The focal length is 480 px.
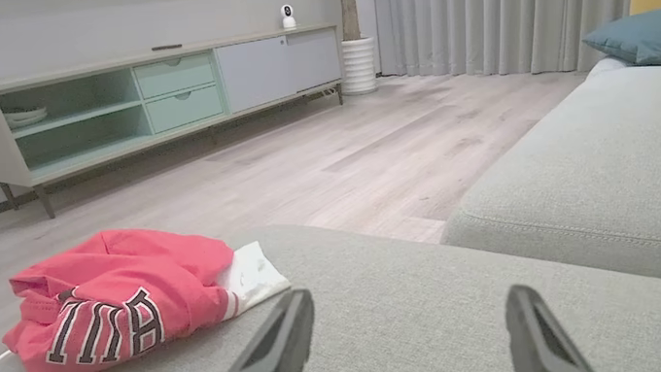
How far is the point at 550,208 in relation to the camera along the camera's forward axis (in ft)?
1.95

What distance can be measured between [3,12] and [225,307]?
7.403 feet

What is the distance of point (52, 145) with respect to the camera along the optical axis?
215.8cm

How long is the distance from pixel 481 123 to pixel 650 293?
2149 millimetres

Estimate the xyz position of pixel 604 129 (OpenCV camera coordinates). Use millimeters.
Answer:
(472, -102, 795)

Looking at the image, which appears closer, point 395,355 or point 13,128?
point 395,355

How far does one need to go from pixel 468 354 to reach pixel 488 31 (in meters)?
3.81

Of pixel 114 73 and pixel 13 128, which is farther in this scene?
pixel 114 73

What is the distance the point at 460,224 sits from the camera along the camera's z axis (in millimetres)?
656

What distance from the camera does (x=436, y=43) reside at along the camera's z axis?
4015 millimetres

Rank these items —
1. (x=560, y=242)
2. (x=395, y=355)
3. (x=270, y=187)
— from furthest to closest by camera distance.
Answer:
(x=270, y=187) → (x=560, y=242) → (x=395, y=355)

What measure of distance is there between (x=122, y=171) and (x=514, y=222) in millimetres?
2310

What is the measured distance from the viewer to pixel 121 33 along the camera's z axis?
8.368ft

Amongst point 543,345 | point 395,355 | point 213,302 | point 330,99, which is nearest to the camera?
point 543,345

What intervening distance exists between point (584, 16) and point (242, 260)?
358.0 cm

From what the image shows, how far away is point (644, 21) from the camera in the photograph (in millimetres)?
1515

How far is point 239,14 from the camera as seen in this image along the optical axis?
10.203 feet

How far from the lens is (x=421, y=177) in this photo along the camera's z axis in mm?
1806

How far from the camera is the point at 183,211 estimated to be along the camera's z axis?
73.06 inches

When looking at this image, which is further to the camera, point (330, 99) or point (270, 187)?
point (330, 99)

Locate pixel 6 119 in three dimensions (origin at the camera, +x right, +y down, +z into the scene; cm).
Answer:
(-117.6, -22.9, 197.0)

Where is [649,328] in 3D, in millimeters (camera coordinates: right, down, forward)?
(225, 98, 299)

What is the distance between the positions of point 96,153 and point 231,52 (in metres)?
0.86
